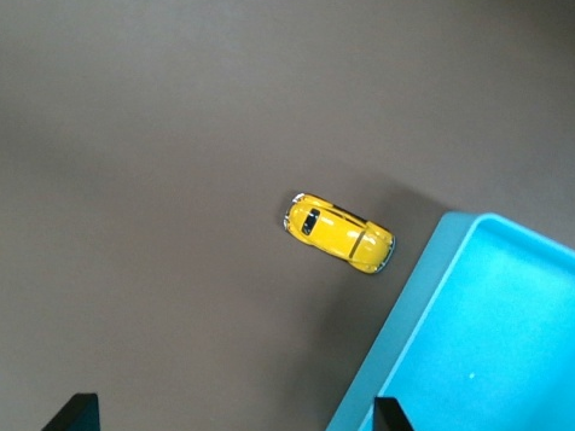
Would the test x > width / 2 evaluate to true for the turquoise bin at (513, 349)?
yes

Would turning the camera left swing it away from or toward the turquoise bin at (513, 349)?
away from

